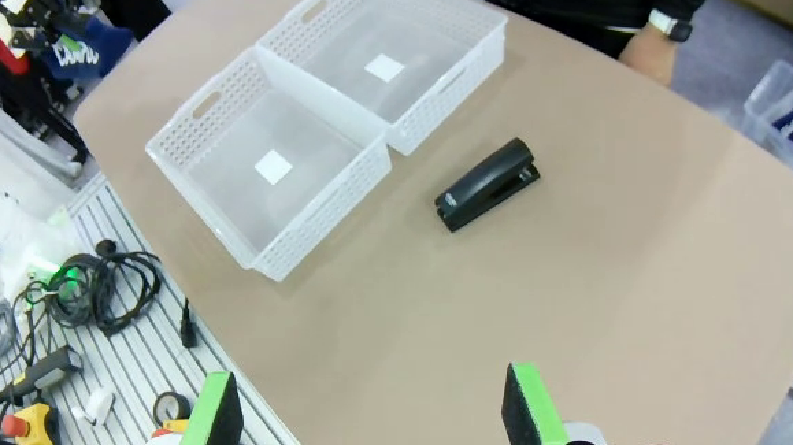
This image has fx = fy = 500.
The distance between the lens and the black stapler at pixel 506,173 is 493 mm.
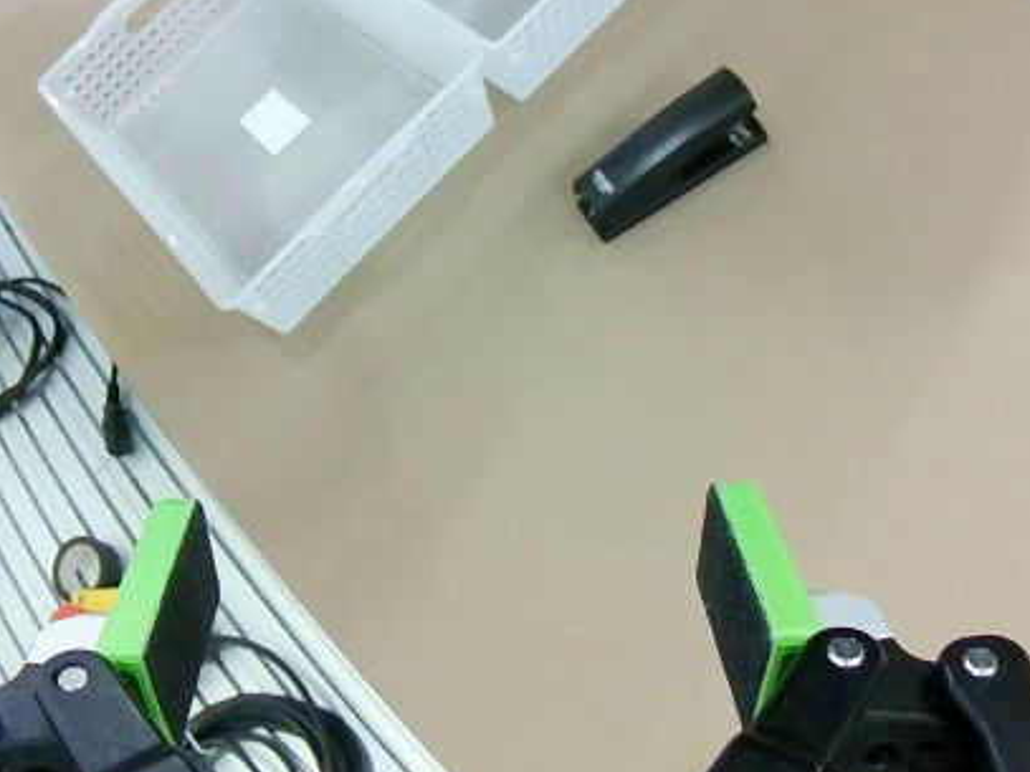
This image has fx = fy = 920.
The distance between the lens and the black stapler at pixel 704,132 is 493 mm.
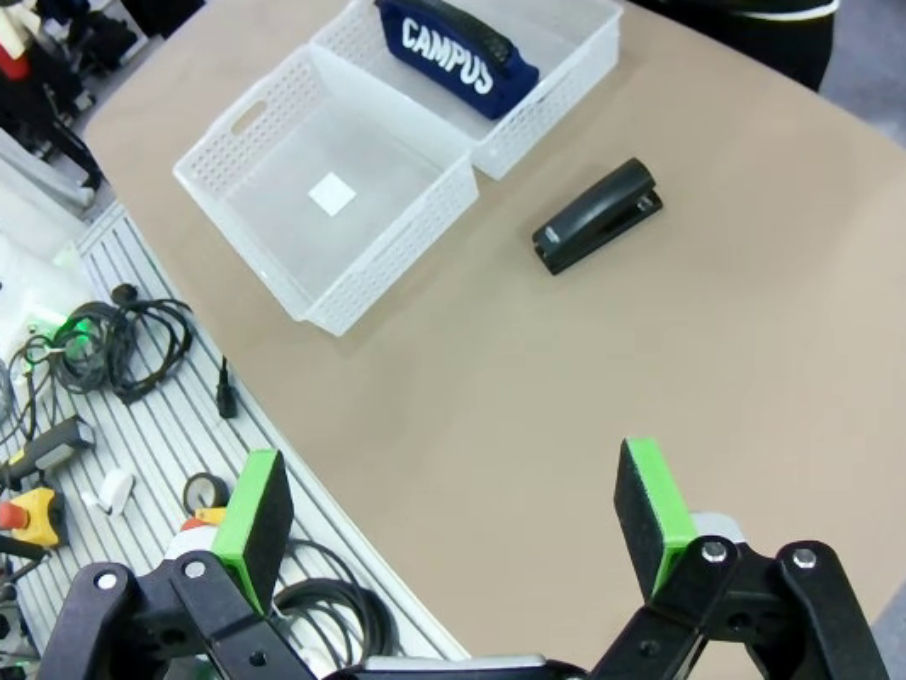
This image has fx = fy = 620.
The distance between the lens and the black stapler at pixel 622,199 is 493 mm.
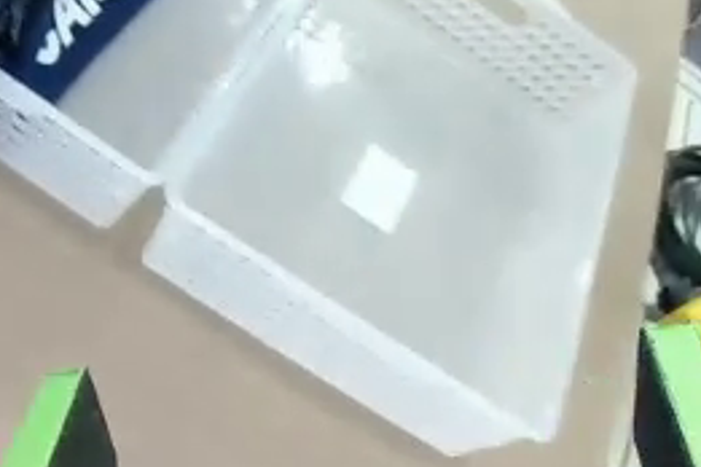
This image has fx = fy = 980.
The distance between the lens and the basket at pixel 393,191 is 561 mm.
